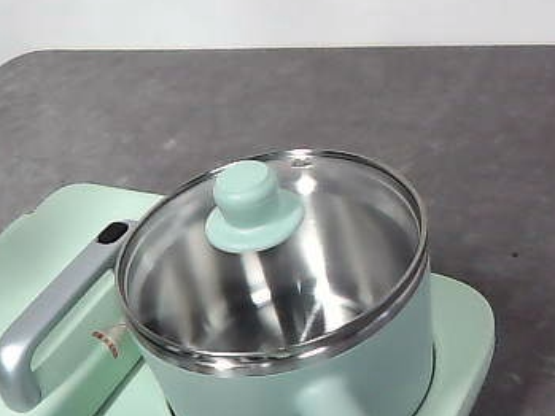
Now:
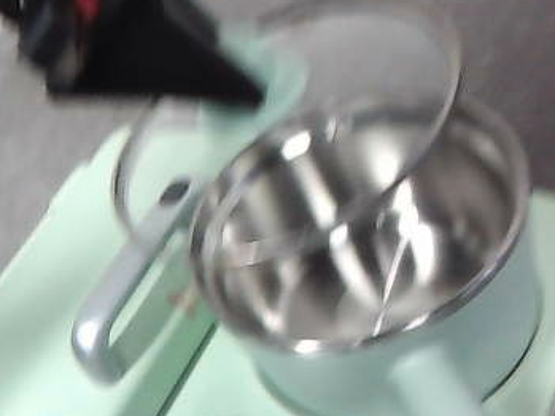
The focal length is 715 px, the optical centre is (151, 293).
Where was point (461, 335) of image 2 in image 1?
[361, 374]
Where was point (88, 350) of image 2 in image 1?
[9, 369]
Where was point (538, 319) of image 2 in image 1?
[432, 380]
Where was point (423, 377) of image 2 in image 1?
[325, 404]
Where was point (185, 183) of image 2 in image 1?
[125, 223]
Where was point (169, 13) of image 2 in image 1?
moved
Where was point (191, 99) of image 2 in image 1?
moved
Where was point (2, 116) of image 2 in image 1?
out of view
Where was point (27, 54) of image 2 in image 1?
moved
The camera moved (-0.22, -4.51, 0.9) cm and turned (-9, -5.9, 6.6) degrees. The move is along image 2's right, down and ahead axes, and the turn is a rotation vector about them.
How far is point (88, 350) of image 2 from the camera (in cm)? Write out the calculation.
Same point in image 1: (9, 369)
Lens distortion: small
Corrected for the turn = (9, 369) rotated by (9, 5.9, -6.6) degrees = (88, 268)
Shift in y = 268 - 350 = -82 px
Pixels from centre = 268 - 293 = -25 px
Depth = (focal length * move down - pixels from centre * move ahead) / shift = (715 * (-4.51) - (-25) * 0.9) / (-82) = (-3224.65 - (-22.5)) / (-82) = -3202.15 / (-82) = 39.1 cm
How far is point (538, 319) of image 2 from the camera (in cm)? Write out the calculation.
Same point in image 1: (432, 380)
Lens distortion: small
Corrected for the turn = (432, 380) rotated by (9, 5.9, -6.6) degrees = (522, 230)
Shift in y = 230 - 319 = -89 px
Pixels from centre = 230 - 293 = -63 px
Depth = (focal length * move down - pixels from centre * move ahead) / shift = (715 * (-4.51) - (-63) * 0.9) / (-89) = (-3224.65 - (-56.7)) / (-89) = -3167.95 / (-89) = 35.6 cm
